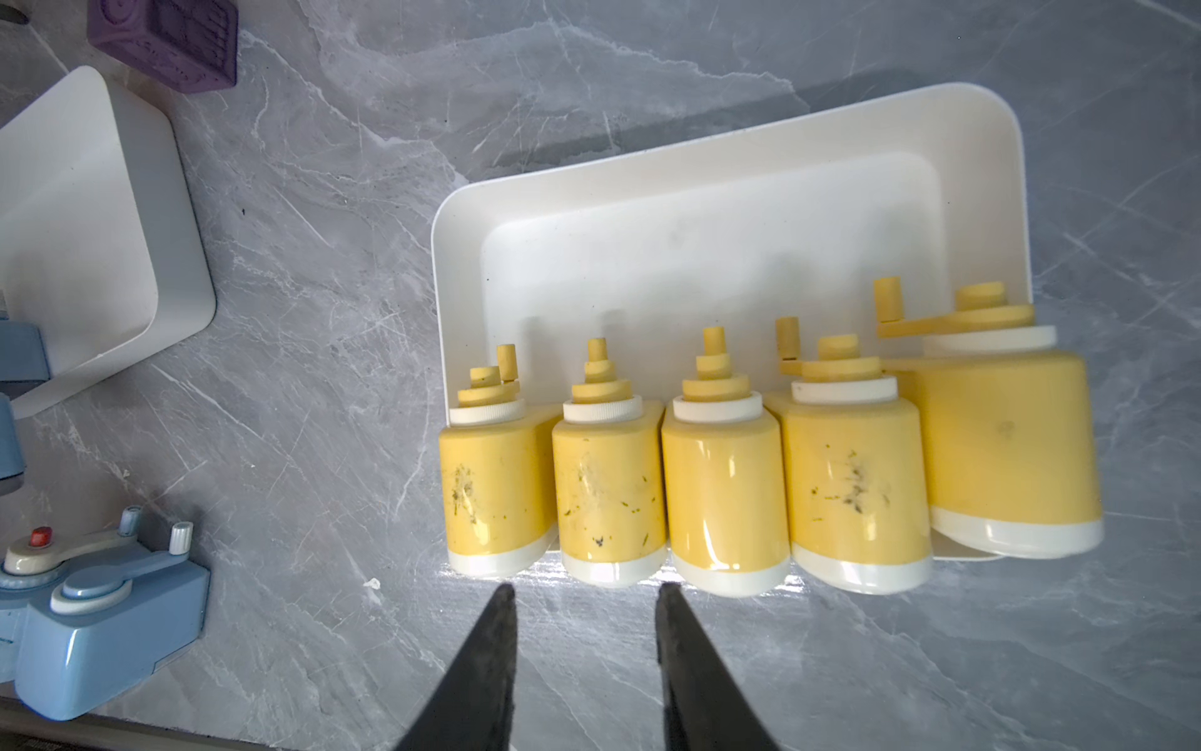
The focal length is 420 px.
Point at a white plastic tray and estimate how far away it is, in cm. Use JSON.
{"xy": [744, 228], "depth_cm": 23.1}
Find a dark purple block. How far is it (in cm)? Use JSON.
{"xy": [169, 37], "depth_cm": 28.0}
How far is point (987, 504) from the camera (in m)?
0.14
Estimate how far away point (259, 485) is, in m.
0.32
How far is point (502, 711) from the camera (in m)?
0.08
